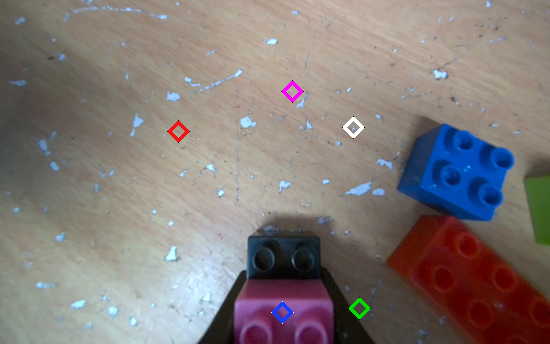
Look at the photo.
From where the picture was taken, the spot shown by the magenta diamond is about 11.5 centimetres away.
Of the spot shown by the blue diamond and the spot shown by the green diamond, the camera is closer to the spot shown by the blue diamond.
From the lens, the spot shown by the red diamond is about 11.4 centimetres away.
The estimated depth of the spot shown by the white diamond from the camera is 11.0 centimetres.
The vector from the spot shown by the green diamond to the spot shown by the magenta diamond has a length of 11.4 centimetres.
